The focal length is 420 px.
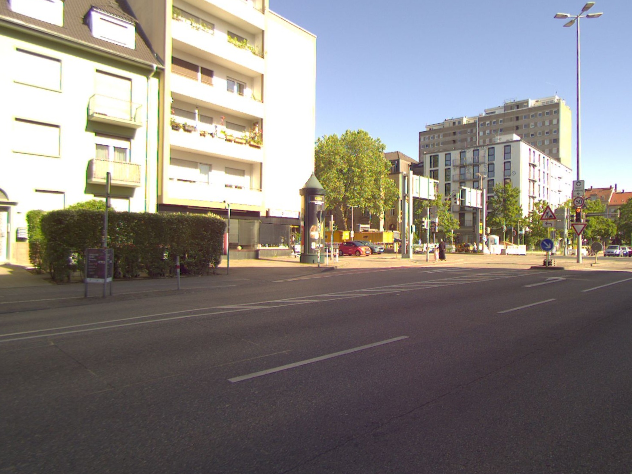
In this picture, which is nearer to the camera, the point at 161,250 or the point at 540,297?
the point at 540,297

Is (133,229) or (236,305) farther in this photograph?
(133,229)

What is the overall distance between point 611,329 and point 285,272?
13.4m

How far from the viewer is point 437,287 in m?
11.5

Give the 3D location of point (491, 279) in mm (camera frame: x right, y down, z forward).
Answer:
(5787, 1363, 13631)

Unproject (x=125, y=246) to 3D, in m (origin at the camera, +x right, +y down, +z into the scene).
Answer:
(-6.81, 0.33, 15.74)

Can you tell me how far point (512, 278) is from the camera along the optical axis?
45.9ft

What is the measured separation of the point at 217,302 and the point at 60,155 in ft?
52.2

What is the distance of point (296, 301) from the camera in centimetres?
912

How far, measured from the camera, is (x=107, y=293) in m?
11.7

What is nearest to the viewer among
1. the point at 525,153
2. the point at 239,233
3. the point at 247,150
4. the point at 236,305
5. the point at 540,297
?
the point at 236,305

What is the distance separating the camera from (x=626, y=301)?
922cm

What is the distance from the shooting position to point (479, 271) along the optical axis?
54.7ft

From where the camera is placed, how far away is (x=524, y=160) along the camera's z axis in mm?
72807

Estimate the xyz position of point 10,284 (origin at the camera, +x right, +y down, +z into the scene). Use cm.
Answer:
(-902, 137, 1319)

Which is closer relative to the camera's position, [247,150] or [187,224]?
[187,224]

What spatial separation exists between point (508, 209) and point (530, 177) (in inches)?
577

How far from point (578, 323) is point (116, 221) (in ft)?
47.1

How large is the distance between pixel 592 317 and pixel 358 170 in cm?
6537

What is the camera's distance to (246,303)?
29.3 ft

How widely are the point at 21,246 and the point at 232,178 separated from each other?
1198 cm

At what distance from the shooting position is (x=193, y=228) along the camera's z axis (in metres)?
17.4

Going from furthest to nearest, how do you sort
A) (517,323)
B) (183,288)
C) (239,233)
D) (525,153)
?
1. (525,153)
2. (239,233)
3. (183,288)
4. (517,323)
